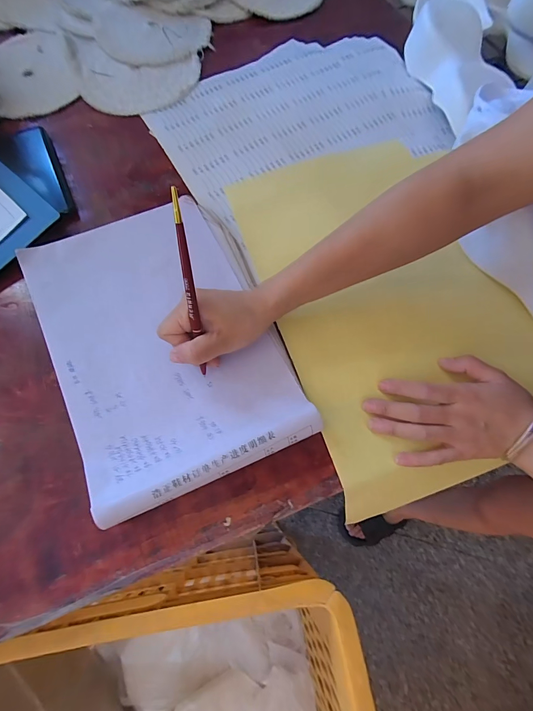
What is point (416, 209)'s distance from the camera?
0.969ft

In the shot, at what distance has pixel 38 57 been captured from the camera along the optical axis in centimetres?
50.4

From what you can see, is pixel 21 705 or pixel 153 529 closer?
pixel 153 529

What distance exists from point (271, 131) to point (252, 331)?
1.059 feet

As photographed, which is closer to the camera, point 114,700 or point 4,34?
point 114,700

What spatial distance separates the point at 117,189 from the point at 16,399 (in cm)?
28.8

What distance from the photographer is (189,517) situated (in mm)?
294

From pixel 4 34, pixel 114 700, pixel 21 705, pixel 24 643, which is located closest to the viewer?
pixel 24 643

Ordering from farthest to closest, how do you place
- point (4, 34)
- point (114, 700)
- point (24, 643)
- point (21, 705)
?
1. point (4, 34)
2. point (114, 700)
3. point (21, 705)
4. point (24, 643)

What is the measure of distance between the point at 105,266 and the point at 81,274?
2.7 cm

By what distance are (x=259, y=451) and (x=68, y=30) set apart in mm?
699

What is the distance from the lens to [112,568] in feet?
0.904

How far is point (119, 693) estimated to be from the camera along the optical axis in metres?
0.478

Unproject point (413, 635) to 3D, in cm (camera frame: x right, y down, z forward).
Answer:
(40.8, 79.0, 94.0)

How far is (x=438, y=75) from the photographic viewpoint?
496 mm

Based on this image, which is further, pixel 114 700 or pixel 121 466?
pixel 114 700

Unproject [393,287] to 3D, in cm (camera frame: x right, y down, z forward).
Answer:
(14.4, -7.7, 39.7)

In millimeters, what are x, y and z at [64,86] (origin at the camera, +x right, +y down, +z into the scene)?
(-295, -389, 478)

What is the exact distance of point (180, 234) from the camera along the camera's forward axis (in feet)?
0.815

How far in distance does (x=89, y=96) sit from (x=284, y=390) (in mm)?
516

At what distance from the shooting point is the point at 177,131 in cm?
46.4

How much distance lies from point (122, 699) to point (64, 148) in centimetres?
80.9

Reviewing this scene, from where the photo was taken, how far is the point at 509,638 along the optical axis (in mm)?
954
